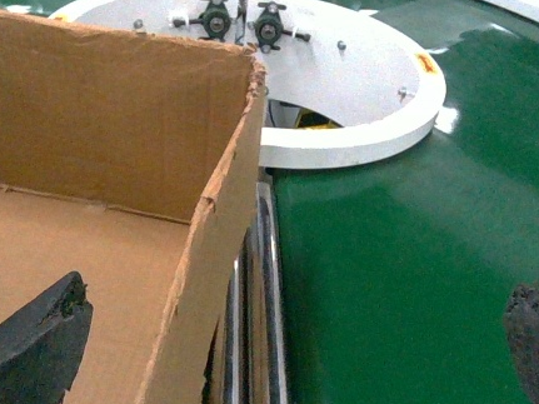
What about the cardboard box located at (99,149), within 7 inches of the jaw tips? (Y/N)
N.
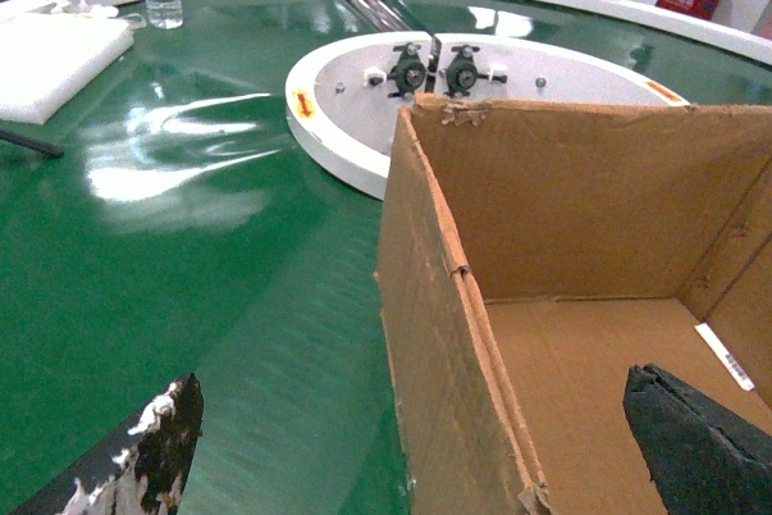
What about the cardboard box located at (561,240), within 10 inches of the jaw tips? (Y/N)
N.
